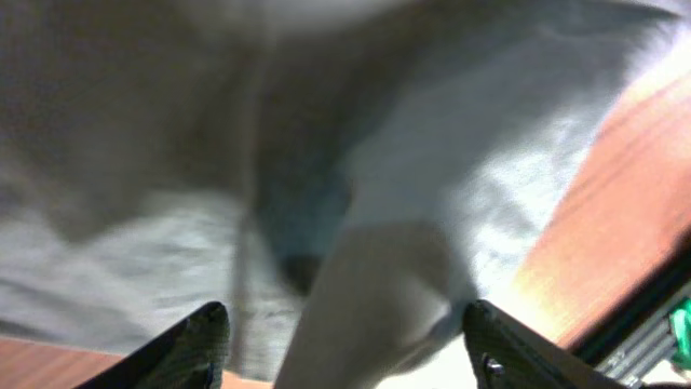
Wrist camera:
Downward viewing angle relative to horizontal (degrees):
66°
